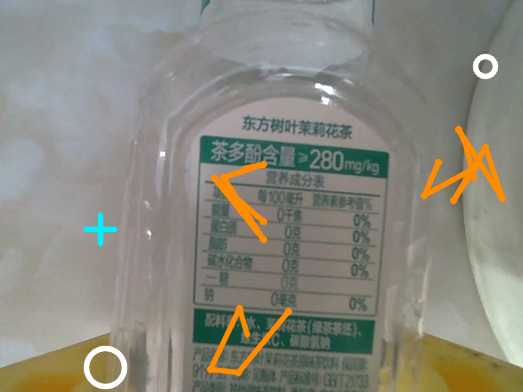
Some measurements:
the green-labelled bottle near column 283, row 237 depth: 6.3 cm
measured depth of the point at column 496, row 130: 10.7 cm
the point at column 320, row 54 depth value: 11.8 cm
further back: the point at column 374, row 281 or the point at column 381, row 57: the point at column 381, row 57
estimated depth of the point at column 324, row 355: 6.3 cm
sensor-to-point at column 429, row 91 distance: 12.4 cm
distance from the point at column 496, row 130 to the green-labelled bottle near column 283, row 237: 8.2 cm
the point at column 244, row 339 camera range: 6.2 cm
